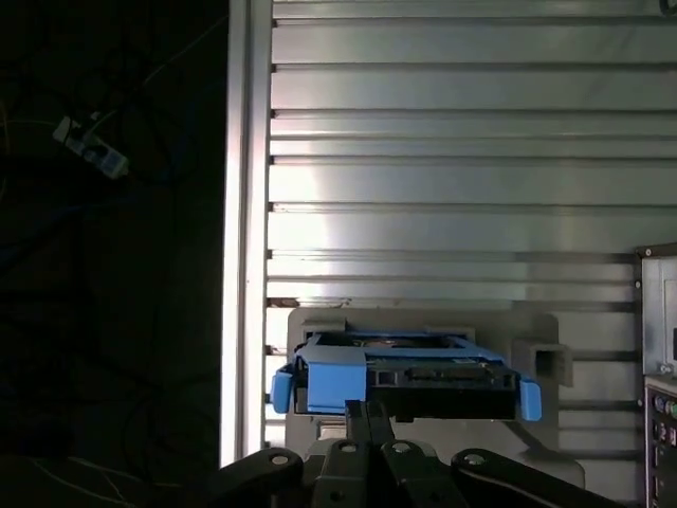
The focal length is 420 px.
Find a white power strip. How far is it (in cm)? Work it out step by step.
Position in the image: (97, 152)
Edge pixels: (58, 125), (126, 173)
Size in the image = sqrt((126 - 58)^2 + (173 - 125)^2) = 83 px
True size ≈ 24.5 cm
Distance from the camera = focal length * true size / size in the image = 420 * 24.5 / 83 = 124.0 cm
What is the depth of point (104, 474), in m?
1.188
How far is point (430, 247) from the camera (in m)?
0.346
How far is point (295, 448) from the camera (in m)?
0.333
